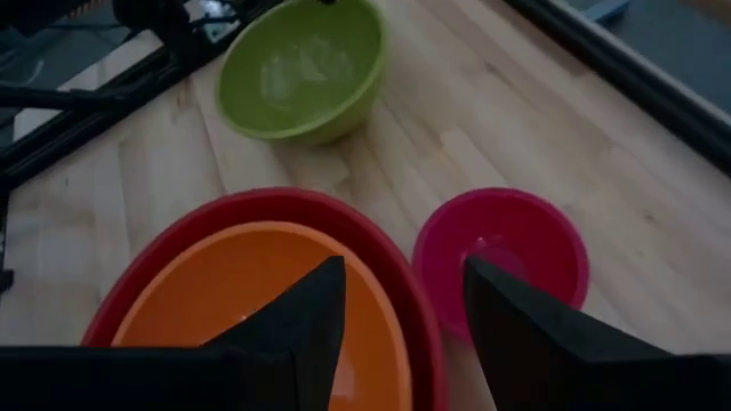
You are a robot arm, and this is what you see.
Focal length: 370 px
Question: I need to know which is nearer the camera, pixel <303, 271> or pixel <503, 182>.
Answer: pixel <303, 271>

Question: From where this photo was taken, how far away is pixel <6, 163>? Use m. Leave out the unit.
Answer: 0.574

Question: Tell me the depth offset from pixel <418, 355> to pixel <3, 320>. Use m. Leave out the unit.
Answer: 0.254

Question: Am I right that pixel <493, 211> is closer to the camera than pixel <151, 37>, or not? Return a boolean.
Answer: True

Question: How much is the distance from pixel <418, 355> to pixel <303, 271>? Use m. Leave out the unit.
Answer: 0.110

